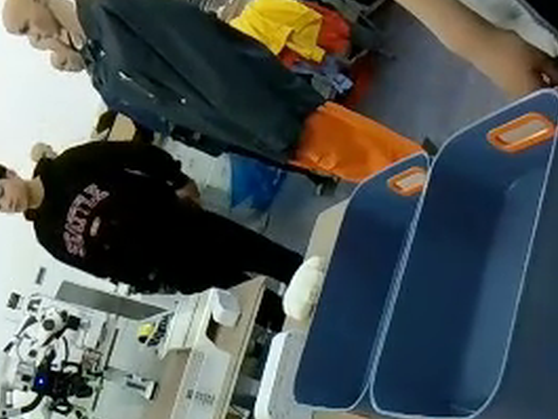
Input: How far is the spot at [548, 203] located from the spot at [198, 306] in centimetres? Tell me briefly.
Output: Looks like 210.6 centimetres.
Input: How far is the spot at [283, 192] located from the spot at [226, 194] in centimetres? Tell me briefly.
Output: Looks like 44.0 centimetres.
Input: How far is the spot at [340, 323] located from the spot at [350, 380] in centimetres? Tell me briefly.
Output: Looks like 6.8 centimetres.
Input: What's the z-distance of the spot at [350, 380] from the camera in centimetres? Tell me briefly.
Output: Estimated at 86.7 centimetres.
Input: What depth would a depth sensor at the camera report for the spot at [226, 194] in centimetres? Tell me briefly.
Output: Its depth is about 584.4 centimetres.
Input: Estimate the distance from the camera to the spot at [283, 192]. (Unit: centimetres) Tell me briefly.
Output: Close to 576.3 centimetres.
